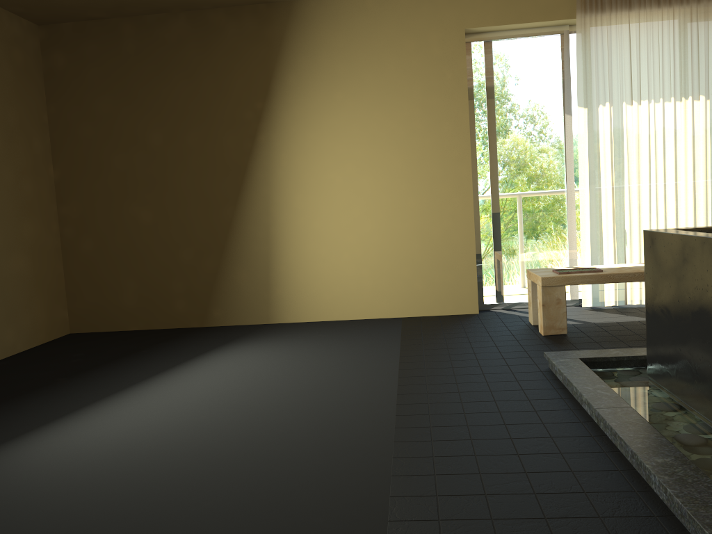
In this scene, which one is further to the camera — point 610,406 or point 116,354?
point 116,354

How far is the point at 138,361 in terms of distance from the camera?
165 inches

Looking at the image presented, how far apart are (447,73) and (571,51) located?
3.48 ft

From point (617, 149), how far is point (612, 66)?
25.6 inches

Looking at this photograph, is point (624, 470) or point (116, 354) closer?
point (624, 470)

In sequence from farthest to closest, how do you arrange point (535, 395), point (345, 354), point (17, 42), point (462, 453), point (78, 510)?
point (17, 42), point (345, 354), point (535, 395), point (462, 453), point (78, 510)

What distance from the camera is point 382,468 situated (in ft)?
7.29

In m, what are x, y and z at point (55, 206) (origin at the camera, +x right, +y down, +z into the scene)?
(-2.60, -0.44, 5.35)

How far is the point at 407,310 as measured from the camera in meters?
5.17

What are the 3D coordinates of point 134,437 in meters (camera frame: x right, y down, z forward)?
(-0.98, 0.79, 2.72)

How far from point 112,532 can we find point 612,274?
336cm

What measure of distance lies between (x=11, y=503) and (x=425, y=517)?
1.43 meters

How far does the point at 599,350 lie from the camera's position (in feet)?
11.1

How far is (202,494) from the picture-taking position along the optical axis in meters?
2.11

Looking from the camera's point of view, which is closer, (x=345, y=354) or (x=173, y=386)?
(x=173, y=386)

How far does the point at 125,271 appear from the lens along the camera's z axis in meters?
5.36

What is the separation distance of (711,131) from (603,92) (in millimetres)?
891

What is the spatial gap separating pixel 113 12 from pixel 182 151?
1230 millimetres

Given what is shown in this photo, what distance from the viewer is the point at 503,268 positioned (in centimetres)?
525

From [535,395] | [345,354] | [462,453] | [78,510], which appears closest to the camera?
[78,510]

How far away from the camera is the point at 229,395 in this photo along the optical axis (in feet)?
10.7

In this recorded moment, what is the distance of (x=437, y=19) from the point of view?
4.95 meters

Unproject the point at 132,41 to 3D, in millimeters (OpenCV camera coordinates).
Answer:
(-1879, -1818, 5183)
